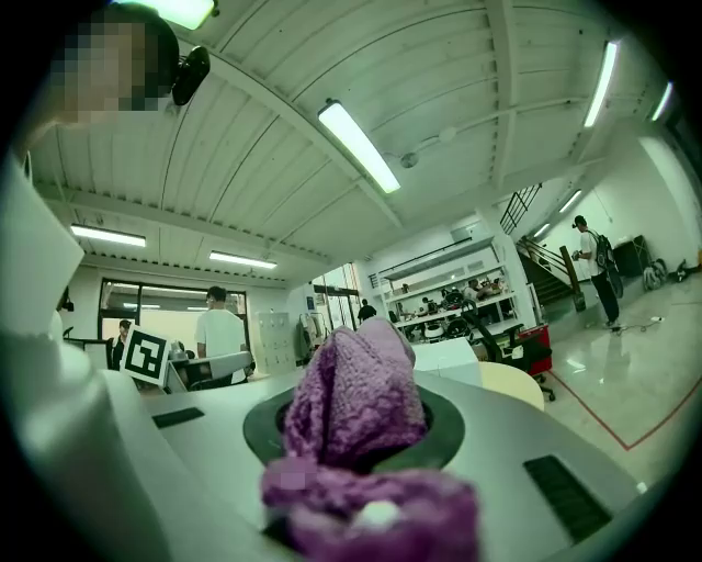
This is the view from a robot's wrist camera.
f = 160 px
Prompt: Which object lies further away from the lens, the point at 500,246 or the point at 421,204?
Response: point at 421,204

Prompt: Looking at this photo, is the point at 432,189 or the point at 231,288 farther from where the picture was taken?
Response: point at 231,288

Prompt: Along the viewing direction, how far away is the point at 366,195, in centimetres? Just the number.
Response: 229

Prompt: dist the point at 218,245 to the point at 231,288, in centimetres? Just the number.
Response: 166

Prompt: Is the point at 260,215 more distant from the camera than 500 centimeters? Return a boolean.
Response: False

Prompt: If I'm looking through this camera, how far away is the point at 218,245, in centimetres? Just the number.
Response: 246

